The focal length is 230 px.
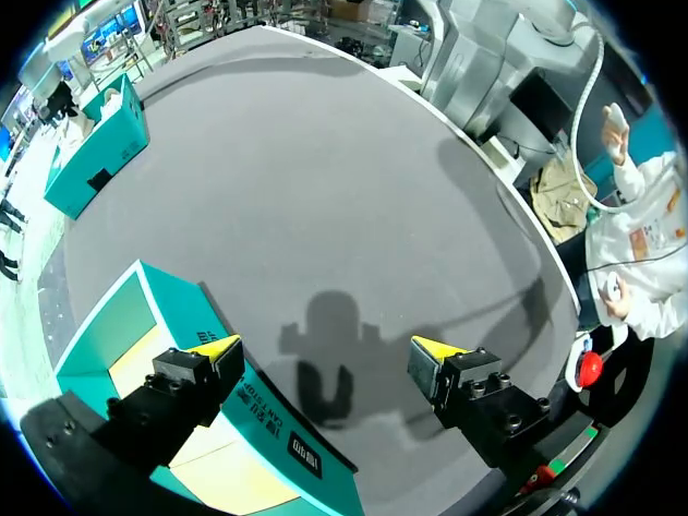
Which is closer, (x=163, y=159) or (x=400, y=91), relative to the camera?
(x=163, y=159)

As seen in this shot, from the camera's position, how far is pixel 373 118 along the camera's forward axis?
1.388ft

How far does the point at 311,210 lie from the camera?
0.344m

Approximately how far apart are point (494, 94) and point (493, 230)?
56.8cm

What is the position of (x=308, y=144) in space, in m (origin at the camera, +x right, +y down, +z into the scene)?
(-0.064, -0.206, 0.381)

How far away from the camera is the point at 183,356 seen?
0.066 metres

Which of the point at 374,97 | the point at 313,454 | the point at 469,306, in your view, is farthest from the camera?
the point at 374,97

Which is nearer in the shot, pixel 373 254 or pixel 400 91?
pixel 373 254

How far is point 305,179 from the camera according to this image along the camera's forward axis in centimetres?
35.8

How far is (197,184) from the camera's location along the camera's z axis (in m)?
0.334

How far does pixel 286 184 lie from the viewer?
1.154ft

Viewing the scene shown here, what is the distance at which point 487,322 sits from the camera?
1.080ft

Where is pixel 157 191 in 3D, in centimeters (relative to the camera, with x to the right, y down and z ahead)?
(-35.4, -12.8, 32.0)

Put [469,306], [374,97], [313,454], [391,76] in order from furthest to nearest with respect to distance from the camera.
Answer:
[391,76] > [374,97] > [469,306] > [313,454]

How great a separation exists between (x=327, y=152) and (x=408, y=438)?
49.4 centimetres

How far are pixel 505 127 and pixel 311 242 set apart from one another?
109.5 cm

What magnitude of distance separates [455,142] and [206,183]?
525 millimetres

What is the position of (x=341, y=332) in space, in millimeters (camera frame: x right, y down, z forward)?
(-3, 100, 300)

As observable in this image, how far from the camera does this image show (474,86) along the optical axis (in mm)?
517

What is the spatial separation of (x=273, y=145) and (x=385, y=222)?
24.5 cm

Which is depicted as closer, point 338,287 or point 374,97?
point 338,287

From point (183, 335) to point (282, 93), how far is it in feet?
1.709

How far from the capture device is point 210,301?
287 mm
